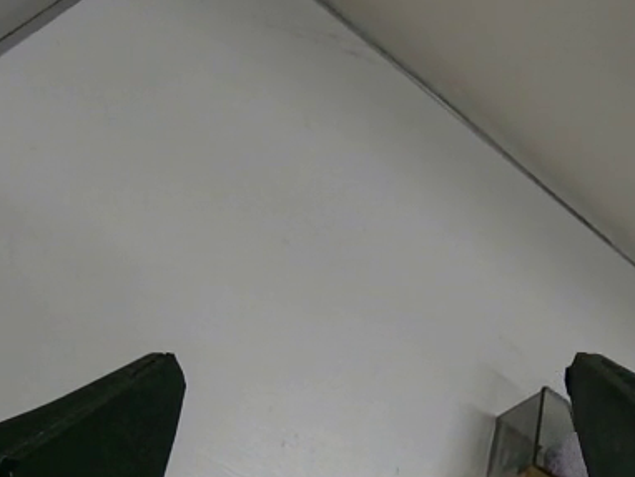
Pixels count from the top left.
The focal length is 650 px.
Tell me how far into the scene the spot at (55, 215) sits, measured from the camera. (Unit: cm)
47.5
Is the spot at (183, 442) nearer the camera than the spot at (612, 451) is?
No.
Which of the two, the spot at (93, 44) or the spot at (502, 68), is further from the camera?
spot at (502, 68)
